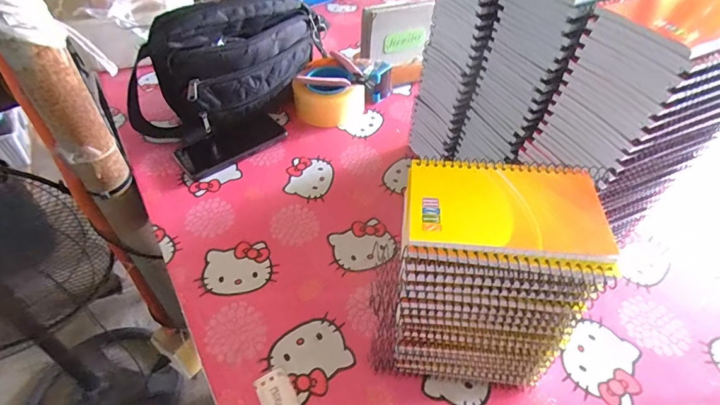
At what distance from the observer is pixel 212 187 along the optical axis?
1.889ft

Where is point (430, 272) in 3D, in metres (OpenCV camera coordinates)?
(0.048, 0.047, 0.272)

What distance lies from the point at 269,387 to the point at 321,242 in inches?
7.09

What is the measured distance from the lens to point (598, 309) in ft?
1.47

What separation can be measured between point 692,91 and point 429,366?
0.30 meters

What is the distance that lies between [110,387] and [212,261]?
3.271 feet

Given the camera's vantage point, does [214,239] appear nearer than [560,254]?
No

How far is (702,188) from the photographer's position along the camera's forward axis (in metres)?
0.59

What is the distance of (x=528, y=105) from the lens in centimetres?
40.5

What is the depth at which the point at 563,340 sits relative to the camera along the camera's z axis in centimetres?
31.4

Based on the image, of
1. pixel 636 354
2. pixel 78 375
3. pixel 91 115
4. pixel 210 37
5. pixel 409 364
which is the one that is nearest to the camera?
pixel 409 364

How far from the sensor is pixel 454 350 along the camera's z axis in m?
0.35

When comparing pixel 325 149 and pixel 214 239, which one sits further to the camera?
pixel 325 149

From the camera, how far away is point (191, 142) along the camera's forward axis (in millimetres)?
629

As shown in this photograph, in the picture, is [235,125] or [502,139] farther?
[235,125]

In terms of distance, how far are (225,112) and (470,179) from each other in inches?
17.94

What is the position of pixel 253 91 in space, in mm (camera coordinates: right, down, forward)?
(-166, -174, 633)

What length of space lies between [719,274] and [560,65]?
13.65 inches

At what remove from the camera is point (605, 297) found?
45.6cm

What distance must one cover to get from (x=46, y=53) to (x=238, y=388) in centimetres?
40.3

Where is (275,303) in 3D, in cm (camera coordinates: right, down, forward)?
(-9.5, 11.3, 45.3)

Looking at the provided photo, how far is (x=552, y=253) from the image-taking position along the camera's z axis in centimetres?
25.7

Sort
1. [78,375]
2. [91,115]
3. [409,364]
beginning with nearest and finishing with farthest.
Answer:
1. [409,364]
2. [91,115]
3. [78,375]
